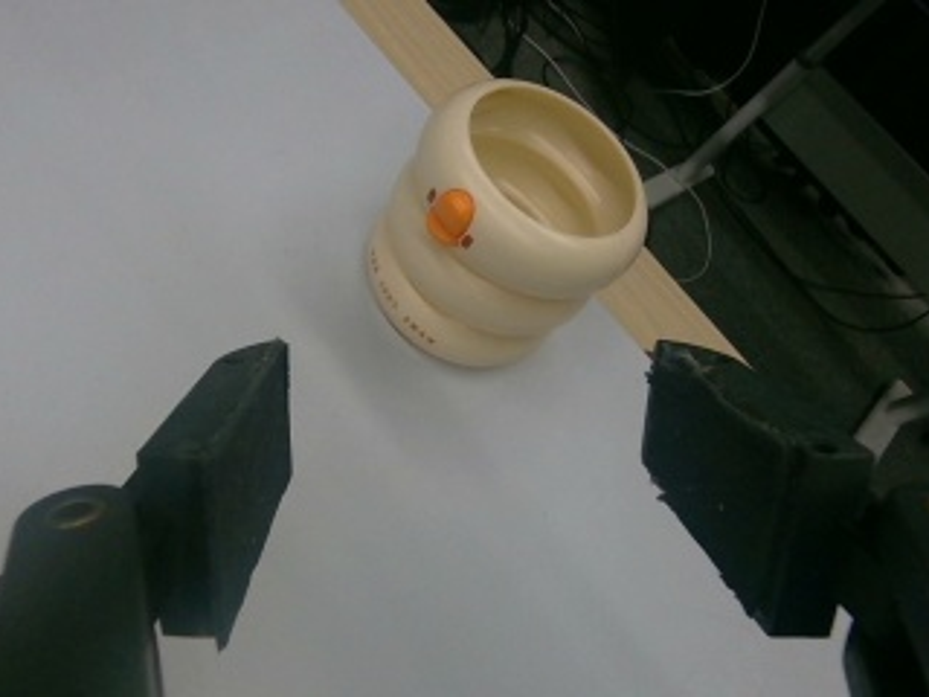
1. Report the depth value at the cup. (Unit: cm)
22.9cm.
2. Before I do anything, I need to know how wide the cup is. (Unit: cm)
9.3cm.
